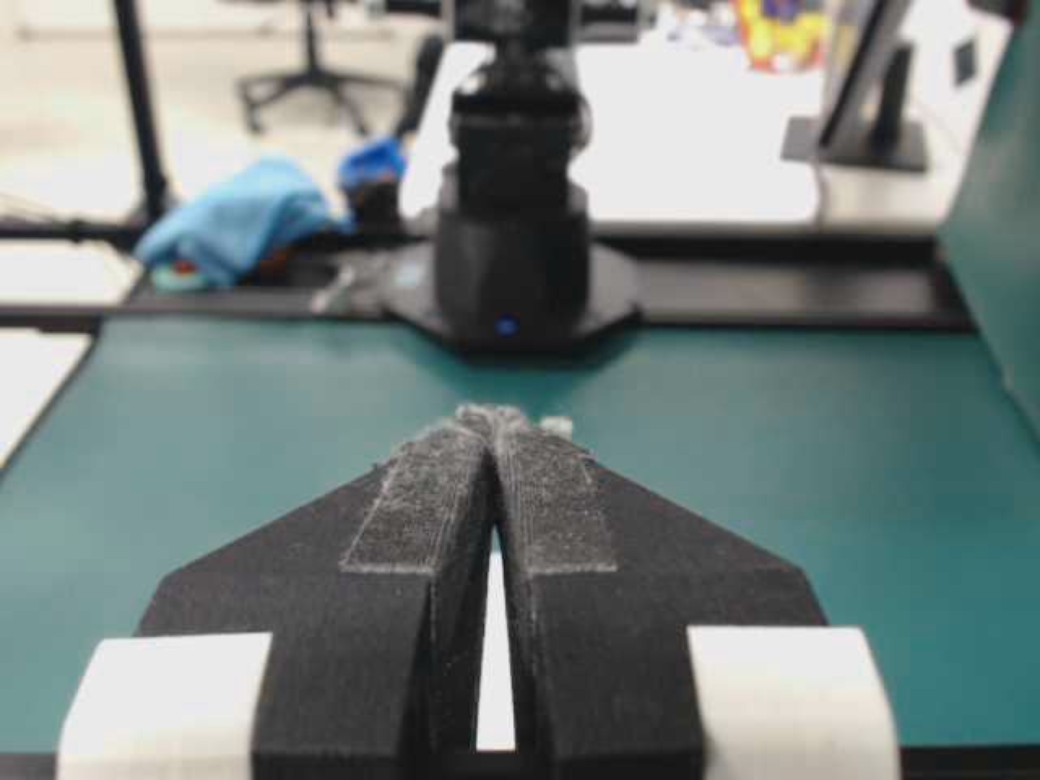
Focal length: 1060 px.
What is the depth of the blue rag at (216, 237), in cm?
86.8
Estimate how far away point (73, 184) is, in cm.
280.4
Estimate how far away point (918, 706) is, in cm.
49.7
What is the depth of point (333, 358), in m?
0.761
